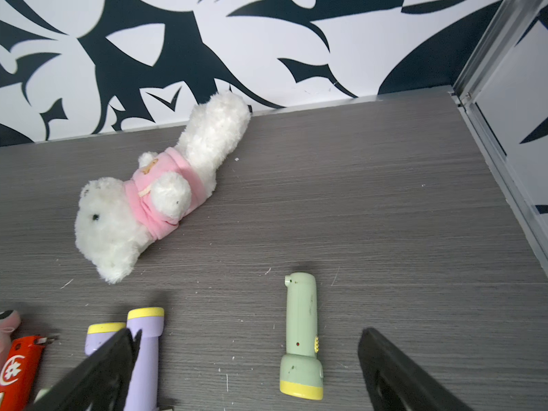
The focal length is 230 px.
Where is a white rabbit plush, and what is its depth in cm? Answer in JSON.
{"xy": [130, 213], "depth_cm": 31.3}
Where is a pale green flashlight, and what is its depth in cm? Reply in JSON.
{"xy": [301, 371], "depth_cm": 23.9}
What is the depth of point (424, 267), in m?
0.297
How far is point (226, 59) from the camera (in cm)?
43.7
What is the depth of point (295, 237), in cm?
35.2
